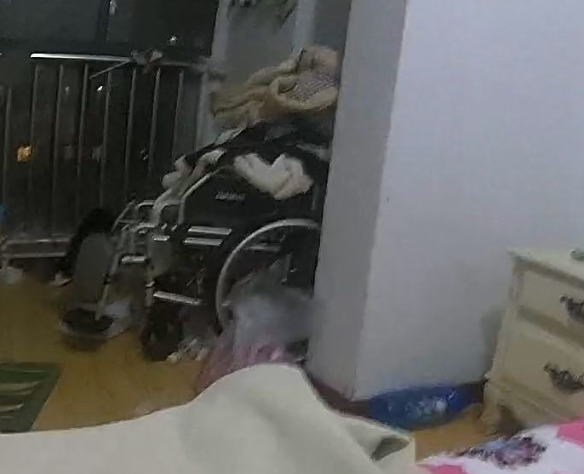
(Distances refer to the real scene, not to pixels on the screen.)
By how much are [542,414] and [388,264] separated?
1.951 feet

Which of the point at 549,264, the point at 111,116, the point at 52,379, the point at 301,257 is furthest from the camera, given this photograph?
the point at 111,116

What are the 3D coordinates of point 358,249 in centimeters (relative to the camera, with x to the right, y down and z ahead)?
(18.6, 3.5, 175.1)

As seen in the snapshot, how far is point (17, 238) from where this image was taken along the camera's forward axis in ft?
9.86

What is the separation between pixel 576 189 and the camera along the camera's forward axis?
6.179 ft

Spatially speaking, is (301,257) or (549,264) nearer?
(549,264)

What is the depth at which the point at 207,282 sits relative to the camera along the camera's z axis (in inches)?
81.33

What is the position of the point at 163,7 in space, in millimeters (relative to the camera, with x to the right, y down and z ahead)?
(-699, -1236, 3161)

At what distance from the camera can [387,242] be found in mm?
1698

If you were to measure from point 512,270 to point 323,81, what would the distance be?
0.81 metres

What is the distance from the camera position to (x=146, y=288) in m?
2.15

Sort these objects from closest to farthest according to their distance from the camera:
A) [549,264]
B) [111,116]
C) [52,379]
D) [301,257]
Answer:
[52,379], [549,264], [301,257], [111,116]

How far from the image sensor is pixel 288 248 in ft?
6.75

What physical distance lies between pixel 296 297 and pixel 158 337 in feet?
1.76

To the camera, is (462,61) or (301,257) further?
(301,257)

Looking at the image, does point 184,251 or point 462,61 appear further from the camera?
point 184,251

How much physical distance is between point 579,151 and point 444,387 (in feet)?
2.89

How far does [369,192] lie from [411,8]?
51.9 centimetres

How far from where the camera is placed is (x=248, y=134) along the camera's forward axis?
78.53 inches

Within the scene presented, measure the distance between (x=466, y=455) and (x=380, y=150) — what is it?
1.12m

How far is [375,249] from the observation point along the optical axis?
1692 millimetres

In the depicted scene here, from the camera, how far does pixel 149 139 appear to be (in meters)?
3.22

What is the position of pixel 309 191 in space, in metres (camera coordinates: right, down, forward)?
(0.054, -0.144, 1.998)
